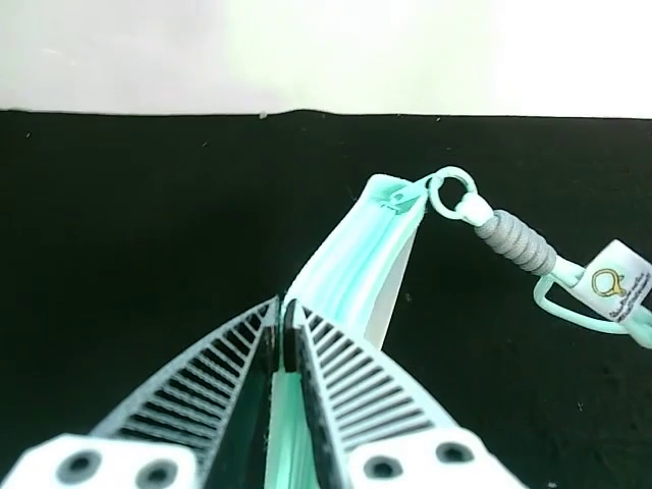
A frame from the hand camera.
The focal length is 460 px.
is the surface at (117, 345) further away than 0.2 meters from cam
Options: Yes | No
Yes
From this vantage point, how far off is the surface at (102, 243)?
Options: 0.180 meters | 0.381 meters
0.381 meters
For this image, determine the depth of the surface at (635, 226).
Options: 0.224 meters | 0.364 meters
0.364 meters
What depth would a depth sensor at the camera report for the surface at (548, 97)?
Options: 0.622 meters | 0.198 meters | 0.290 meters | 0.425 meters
0.425 meters
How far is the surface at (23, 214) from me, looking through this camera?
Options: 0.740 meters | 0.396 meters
0.396 meters
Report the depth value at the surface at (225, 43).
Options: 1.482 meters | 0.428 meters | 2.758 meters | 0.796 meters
0.428 meters
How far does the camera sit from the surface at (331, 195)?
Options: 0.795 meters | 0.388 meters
0.388 meters
